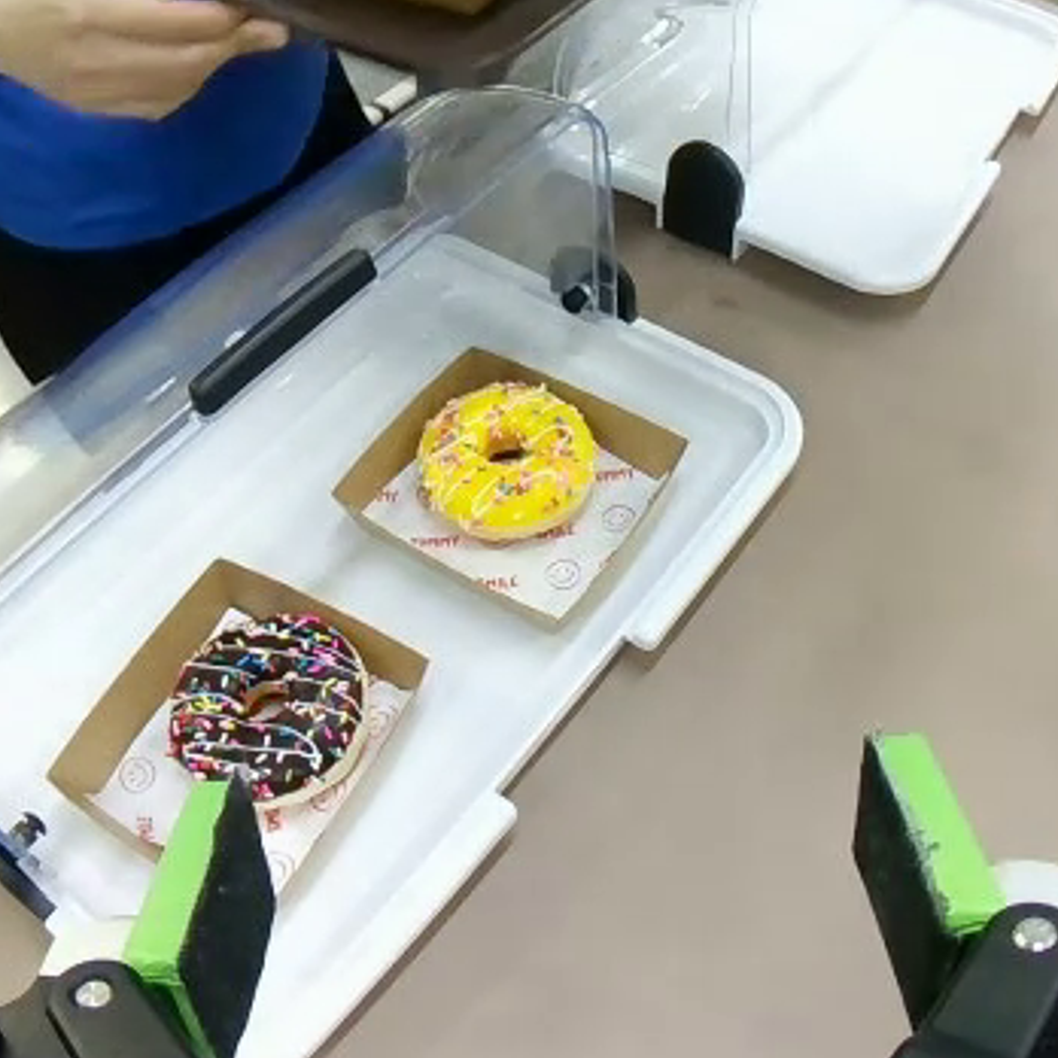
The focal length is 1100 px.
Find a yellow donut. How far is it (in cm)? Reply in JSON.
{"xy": [509, 451], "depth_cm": 58.3}
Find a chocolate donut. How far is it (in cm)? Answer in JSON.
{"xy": [266, 715], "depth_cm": 47.2}
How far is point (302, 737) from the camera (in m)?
0.465
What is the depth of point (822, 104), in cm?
81.8
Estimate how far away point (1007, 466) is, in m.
0.594
